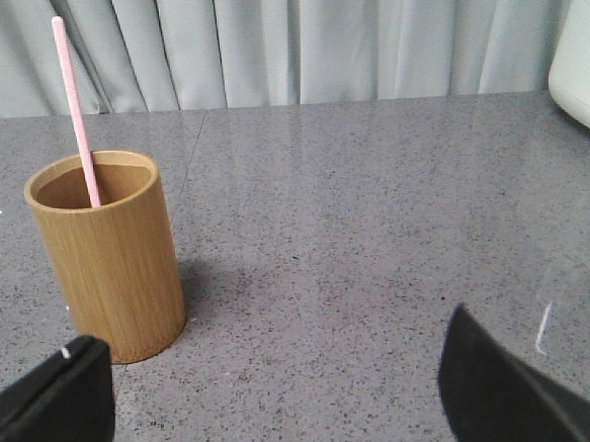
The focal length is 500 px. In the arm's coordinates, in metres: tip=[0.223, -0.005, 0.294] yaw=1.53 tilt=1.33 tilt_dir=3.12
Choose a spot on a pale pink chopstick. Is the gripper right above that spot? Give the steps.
Pale pink chopstick: pixel (58, 22)
Where the gripper would land: below the picture
Error right in the picture ≈ -0.132 m
Error up in the picture ≈ 0.266 m
Picture right, in the arm's axes = (cos(yaw), sin(yaw)) = (cos(1.53), sin(1.53)) = (0.041, 0.999)
Picture up, in the arm's axes = (-sin(yaw), cos(yaw)) = (-0.999, 0.041)
Move = error right × picture right + error up × picture up = -0.132 × (0.041, 0.999) + 0.266 × (-0.999, 0.041) = (-0.271, -0.121) m
Target = tip + move = (0.223, -0.005) + (-0.271, -0.121) = (-0.048, -0.126) m
Length of the move = √((-0.271)² + (-0.121)²) = 0.297 m
Lined up (within 0.02 m)? 0.297 ≥ 0.02, so no
